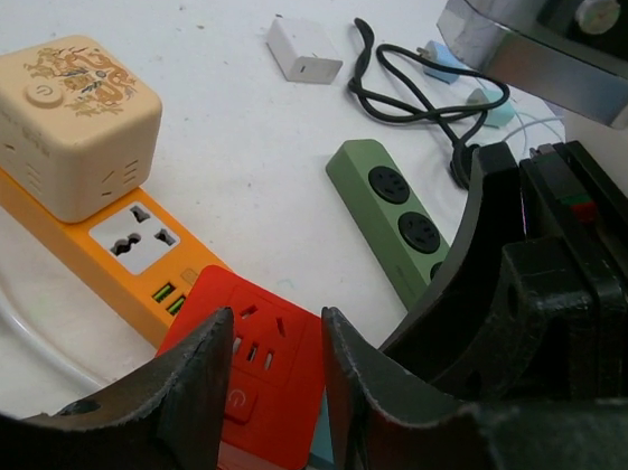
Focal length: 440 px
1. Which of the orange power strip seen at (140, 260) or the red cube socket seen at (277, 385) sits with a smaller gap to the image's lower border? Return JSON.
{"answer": "the red cube socket"}
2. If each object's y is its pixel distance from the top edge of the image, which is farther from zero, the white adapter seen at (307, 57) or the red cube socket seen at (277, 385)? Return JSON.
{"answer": "the red cube socket"}
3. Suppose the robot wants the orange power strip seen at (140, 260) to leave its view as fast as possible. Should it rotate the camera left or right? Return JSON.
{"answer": "right"}
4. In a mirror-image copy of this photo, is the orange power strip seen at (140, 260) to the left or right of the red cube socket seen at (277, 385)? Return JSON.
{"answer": "right"}
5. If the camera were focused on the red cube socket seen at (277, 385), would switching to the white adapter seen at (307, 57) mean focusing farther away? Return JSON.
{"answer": "yes"}
